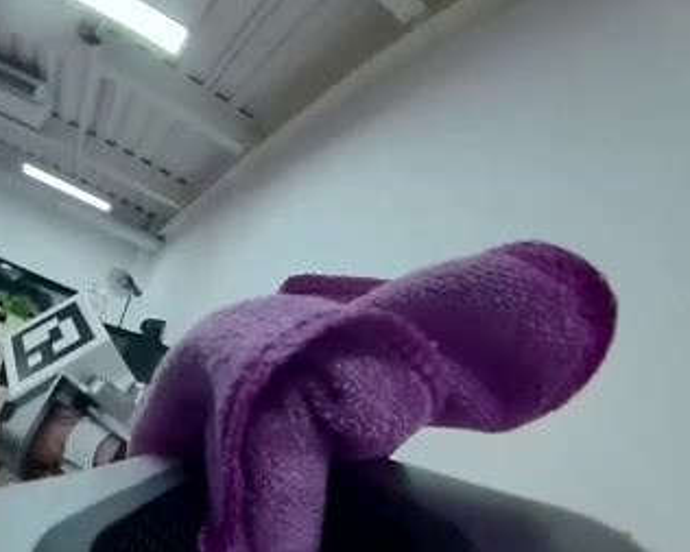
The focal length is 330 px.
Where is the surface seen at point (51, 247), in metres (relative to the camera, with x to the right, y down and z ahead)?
(-3.495, -0.376, 2.999)

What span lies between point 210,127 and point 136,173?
1567 mm

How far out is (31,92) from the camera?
2062mm

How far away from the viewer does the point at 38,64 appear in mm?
1858

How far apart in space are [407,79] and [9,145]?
4.561 meters

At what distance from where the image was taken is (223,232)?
2.372 metres

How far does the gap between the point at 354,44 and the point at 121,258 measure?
3.638 meters

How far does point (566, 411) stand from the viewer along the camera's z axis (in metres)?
0.620

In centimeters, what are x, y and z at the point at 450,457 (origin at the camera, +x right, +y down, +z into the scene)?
(26.8, 42.7, 74.3)

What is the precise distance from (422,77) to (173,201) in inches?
122.55

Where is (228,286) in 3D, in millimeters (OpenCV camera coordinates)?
(-737, 68, 2005)

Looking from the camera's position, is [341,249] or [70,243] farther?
[70,243]

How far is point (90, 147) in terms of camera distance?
2.807 m

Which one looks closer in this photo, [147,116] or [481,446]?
[481,446]

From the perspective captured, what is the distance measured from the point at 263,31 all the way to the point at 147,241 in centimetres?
273.1

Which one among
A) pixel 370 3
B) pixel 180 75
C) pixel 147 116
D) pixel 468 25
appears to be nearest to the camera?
pixel 468 25

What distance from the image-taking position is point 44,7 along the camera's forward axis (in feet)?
4.515

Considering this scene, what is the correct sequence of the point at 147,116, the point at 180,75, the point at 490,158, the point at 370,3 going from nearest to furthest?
1. the point at 490,158
2. the point at 370,3
3. the point at 180,75
4. the point at 147,116

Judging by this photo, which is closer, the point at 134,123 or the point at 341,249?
the point at 341,249

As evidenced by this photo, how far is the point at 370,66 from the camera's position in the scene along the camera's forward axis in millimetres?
1542

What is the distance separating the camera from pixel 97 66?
1.741 metres

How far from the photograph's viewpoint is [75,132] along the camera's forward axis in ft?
8.848

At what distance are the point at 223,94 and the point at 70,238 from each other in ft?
9.027
